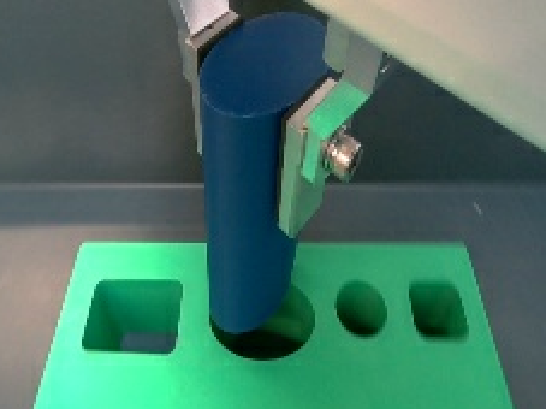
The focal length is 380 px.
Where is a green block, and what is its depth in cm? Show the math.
Location: (395, 395)
Endpoints: (37, 400), (508, 400)
Size in the image = 508 − 37 = 471 px
Actual size ≈ 22.8 cm
Depth = focal length × actual size / size in the image = 380 × 22.8 / 471 = 18.4 cm
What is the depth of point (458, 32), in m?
0.064
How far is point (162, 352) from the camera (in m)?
0.248
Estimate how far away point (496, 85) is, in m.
0.063
